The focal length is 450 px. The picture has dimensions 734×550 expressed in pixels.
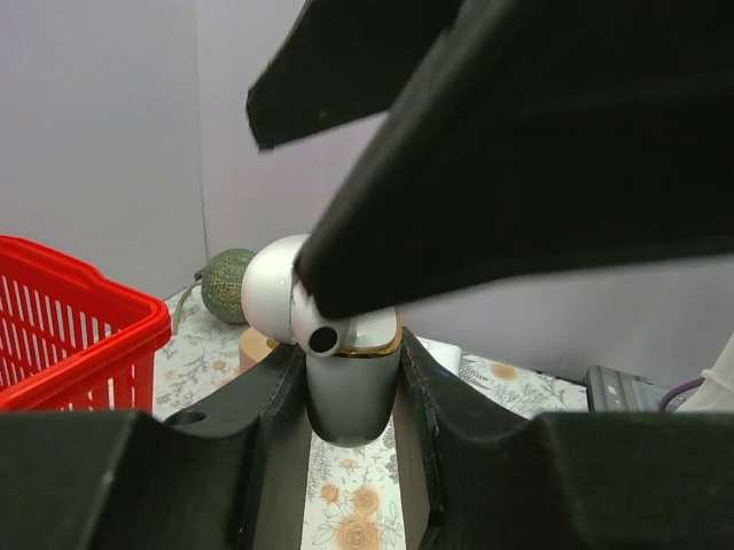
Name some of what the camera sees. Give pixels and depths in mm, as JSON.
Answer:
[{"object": "white earbud", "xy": [281, 292], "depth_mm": 95}, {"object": "white charging case", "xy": [350, 395], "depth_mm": 98}]

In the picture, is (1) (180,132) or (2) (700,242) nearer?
(2) (700,242)

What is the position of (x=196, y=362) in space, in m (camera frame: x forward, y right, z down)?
(0.656, -0.236, 0.122)

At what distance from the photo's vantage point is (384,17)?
123 mm

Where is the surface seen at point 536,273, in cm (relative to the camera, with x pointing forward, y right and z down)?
(6.4, 2.6, -0.1)

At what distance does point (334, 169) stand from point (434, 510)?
0.72 metres

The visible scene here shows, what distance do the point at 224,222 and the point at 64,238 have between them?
0.30 metres

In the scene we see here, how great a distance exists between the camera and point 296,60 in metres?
0.12

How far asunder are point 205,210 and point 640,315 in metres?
0.78

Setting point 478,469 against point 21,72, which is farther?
point 21,72

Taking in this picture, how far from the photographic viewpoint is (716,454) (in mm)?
33

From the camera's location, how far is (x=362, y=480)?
49.9cm

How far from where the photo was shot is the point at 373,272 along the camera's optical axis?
2.37 inches

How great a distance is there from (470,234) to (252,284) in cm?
5.4

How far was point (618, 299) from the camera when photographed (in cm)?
67.8

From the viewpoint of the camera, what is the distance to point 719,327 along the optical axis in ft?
2.11

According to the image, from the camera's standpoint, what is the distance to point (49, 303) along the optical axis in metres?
0.39
